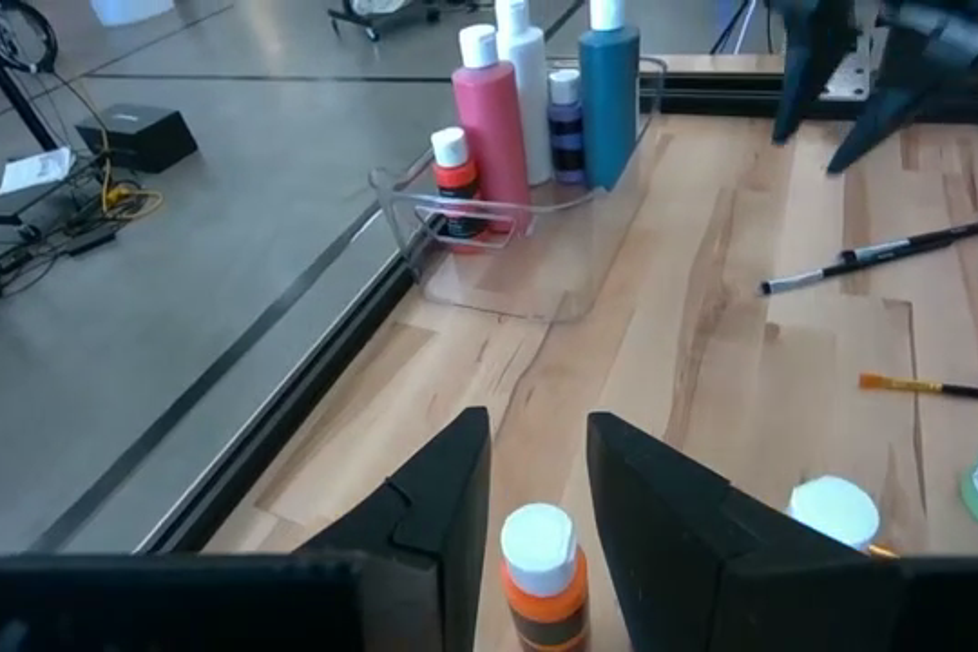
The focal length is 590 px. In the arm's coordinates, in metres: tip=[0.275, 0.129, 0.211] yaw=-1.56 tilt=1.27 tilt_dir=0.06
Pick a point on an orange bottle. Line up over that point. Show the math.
Orange bottle: at (546, 567)
Spot straight below the gripper: below the picture
Offset right in the picture ≈ -0.007 m
Offset up in the picture ≈ 0.036 m
Picture right, in the arm's axes = (cos(yaw), sin(yaw)) = (cos(-1.56), sin(-1.56)) = (0.011, -1.000)
Picture up, in the arm's axes = (-sin(yaw), cos(yaw)) = (1.000, 0.011)
Move = offset right × picture right + offset up × picture up = -0.007 × (0.011, -1.000) + 0.036 × (1.000, 0.011) = (0.036, 0.007) m
Target = tip + move = (0.275, 0.129) + (0.036, 0.007) = (0.311, 0.136) m
Length of the move = √(0.036² + 0.007²) = 0.037 m
Lined up already (within 0.02 m)? 0.037 ≥ 0.02, so no
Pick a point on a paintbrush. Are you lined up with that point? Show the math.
Paintbrush: at (872, 381)
Spot straight below the gripper: below the picture
Offset right in the picture ≈ 0.196 m
Offset up in the picture ≈ 0.189 m
Picture right, in the arm's axes = (cos(yaw), sin(yaw)) = (cos(-1.56), sin(-1.56)) = (0.011, -1.000)
Picture up, in the arm's axes = (-sin(yaw), cos(yaw)) = (1.000, 0.011)
Move = offset right × picture right + offset up × picture up = 0.196 × (0.011, -1.000) + 0.189 × (1.000, 0.011) = (0.191, -0.194) m
Target = tip + move = (0.275, 0.129) + (0.191, -0.194) = (0.466, -0.065) m
Length of the move = √(0.191² + (-0.194)²) = 0.272 m
Lined up (within 0.02 m)? 0.272 ≥ 0.02, so no
